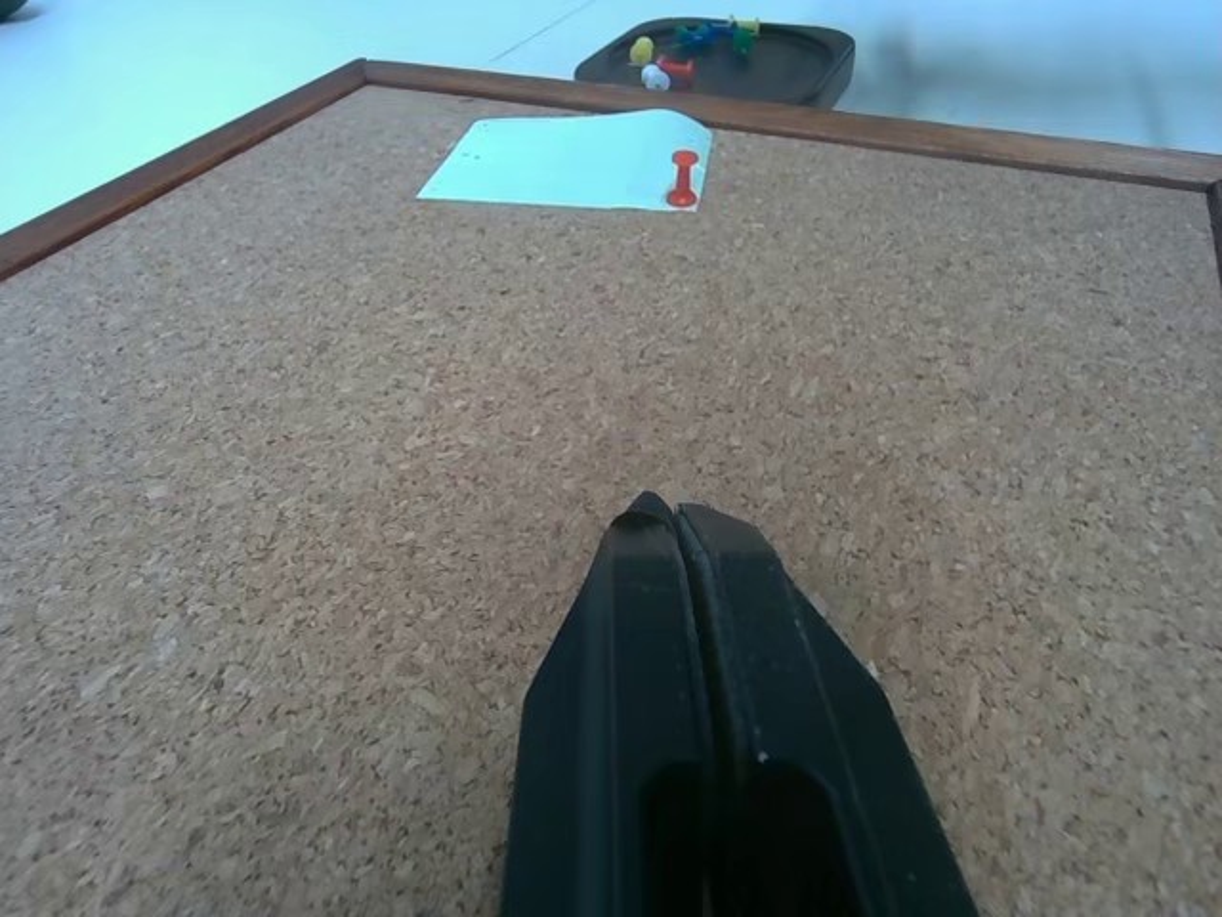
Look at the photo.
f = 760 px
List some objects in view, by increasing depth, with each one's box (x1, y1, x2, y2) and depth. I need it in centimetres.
- cork board: [0, 88, 1222, 915]; 12.7 cm
- red push pin: [666, 149, 699, 208]; 19.0 cm
- white paper: [418, 109, 712, 210]; 20.7 cm
- white push pin: [642, 63, 670, 92]; 24.9 cm
- black tray: [575, 19, 855, 109]; 26.3 cm
- yellow push pin: [628, 36, 655, 67]; 27.0 cm
- green push pin: [731, 27, 756, 57]; 27.8 cm

